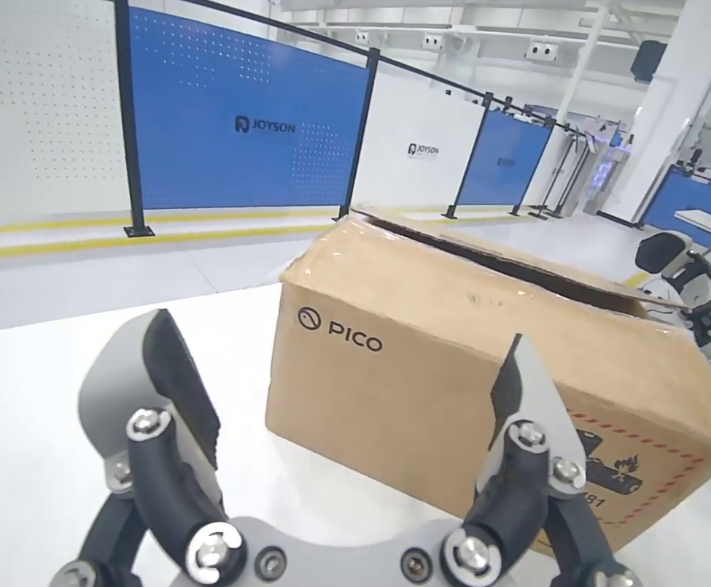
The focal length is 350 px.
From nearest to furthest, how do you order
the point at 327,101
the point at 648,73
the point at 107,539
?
the point at 107,539
the point at 327,101
the point at 648,73

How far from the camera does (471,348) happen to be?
208mm

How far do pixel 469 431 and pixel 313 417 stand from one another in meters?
0.123

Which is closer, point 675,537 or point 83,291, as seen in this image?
point 675,537

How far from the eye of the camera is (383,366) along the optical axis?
0.765 ft

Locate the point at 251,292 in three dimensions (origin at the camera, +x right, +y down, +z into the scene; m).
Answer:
(-0.154, -0.002, 0.515)

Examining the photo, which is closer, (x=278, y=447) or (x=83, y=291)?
(x=278, y=447)

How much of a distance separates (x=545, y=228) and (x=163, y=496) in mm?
4647

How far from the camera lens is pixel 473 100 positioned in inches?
122.70

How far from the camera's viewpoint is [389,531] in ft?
0.850

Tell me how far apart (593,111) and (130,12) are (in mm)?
5799

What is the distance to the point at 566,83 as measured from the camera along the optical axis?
512.4 centimetres

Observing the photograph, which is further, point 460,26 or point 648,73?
point 460,26

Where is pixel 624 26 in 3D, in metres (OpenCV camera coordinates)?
(3.619, -3.607, 4.648)

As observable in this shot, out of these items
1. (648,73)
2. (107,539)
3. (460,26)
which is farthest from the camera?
(460,26)

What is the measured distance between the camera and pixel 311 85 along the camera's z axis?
2.162 meters

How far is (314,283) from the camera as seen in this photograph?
0.747ft

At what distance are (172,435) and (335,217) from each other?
280.9 centimetres

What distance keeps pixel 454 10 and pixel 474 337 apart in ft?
22.501

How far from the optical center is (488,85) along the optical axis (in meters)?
5.653

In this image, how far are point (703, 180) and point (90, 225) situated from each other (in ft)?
21.352

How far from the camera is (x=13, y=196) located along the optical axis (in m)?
1.505

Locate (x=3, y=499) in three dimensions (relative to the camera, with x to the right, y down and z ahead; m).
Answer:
(-0.251, 0.145, 0.212)
